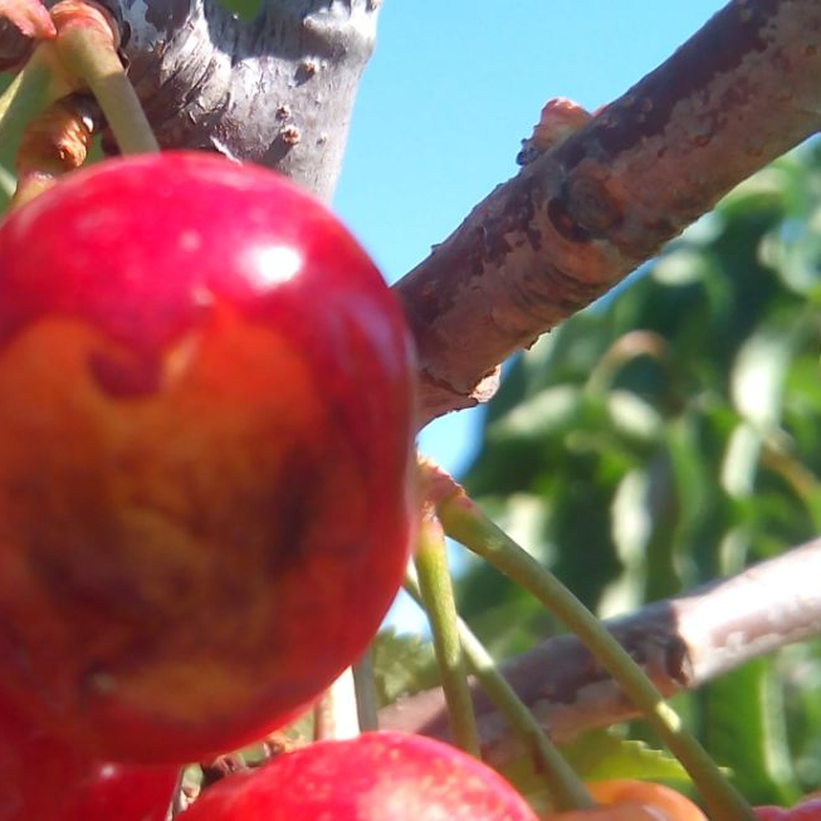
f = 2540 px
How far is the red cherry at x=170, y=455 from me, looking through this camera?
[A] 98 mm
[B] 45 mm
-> [A] 98 mm
